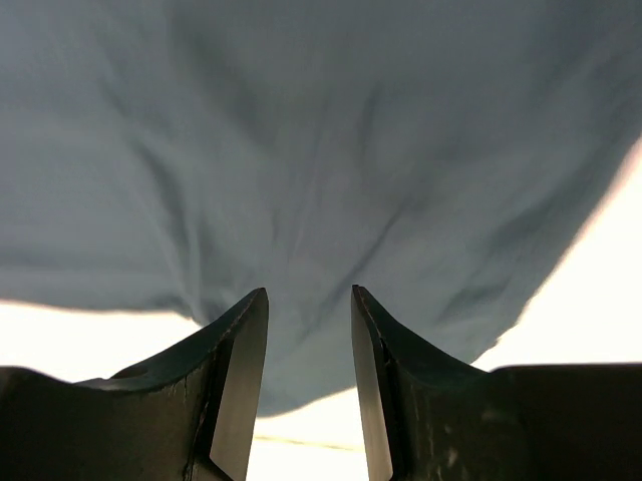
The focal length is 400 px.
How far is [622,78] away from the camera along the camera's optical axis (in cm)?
13.1

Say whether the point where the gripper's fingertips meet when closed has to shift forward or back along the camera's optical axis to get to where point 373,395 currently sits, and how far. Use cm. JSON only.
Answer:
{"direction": "back", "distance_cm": 6.3}

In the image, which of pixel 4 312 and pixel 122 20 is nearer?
pixel 122 20

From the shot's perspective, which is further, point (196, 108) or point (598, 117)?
point (196, 108)

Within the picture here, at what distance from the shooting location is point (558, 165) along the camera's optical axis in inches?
6.10

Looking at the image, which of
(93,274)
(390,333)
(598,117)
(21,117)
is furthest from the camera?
(93,274)

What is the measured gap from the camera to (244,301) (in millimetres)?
127

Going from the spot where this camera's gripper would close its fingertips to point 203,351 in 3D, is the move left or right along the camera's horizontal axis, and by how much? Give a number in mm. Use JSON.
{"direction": "left", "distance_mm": 21}

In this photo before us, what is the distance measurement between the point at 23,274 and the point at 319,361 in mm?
250

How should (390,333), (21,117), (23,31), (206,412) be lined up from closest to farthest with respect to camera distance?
1. (206,412)
2. (390,333)
3. (23,31)
4. (21,117)

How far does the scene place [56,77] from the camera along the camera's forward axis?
182 mm

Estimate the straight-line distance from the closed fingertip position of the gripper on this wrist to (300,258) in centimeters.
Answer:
8.2

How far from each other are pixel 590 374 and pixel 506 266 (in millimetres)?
175

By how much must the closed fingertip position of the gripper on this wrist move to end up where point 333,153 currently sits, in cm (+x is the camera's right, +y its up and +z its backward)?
(1.0, 6.0, -2.9)

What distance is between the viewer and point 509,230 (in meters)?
0.181

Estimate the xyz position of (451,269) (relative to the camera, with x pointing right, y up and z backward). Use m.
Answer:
(0.067, -0.013, -0.207)

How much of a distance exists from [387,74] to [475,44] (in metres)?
0.031

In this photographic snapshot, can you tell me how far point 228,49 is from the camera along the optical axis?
154mm

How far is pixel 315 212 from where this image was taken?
206 millimetres

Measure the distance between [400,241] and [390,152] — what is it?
0.051 meters

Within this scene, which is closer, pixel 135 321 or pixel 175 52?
pixel 175 52

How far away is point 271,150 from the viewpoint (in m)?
0.184

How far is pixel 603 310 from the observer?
0.209 m

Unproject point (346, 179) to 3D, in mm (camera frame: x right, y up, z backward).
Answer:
(11, 30, -186)

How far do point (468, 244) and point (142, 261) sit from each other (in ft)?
0.689

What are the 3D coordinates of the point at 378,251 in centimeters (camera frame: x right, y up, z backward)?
(3.0, -0.4, -21.2)

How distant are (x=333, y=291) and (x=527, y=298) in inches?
4.24
